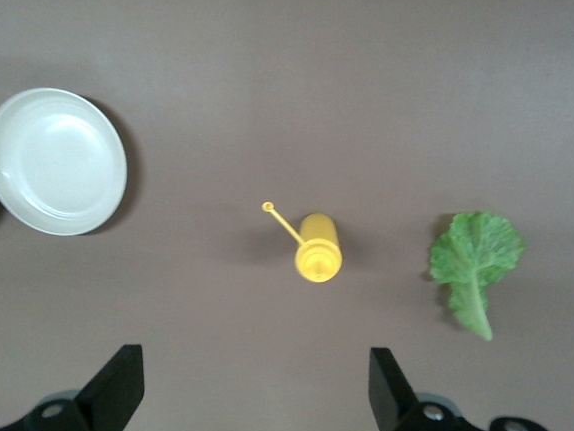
Question: How far off is the cream-white plate seen at (55, 162) from whoever took this picture?
Answer: 21.2 in

Question: How far away does the surface at (423, 188) sit from the point where this was shot?
Answer: 20.4 in

Question: distance camera the surface at (554, 33)
Answer: 18.5 in

Question: Give me the range from the camera to the yellow squeeze bottle seen at (317, 249).
Answer: 15.6 in

